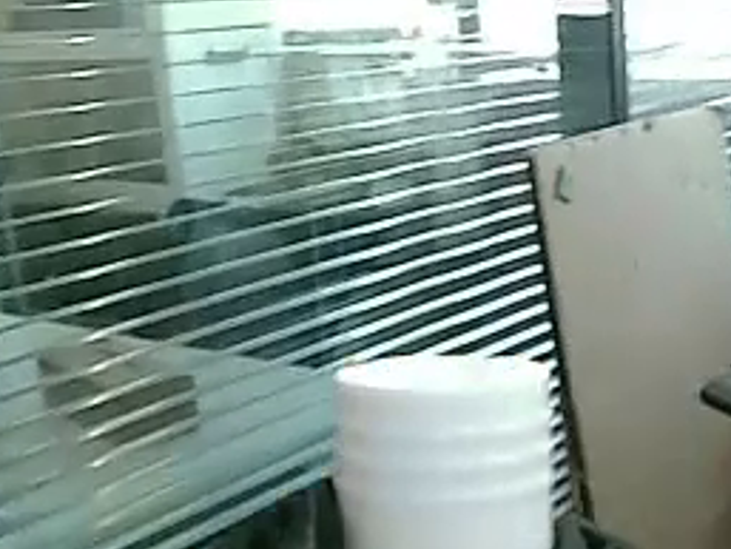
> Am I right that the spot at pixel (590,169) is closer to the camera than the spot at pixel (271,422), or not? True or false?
false
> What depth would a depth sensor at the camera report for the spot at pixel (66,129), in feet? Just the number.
2.9
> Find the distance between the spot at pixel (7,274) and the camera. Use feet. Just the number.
2.9
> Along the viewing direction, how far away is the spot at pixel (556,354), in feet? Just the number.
3.9
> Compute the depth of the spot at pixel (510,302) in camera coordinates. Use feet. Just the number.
4.1
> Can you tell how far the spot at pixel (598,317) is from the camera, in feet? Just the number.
4.1
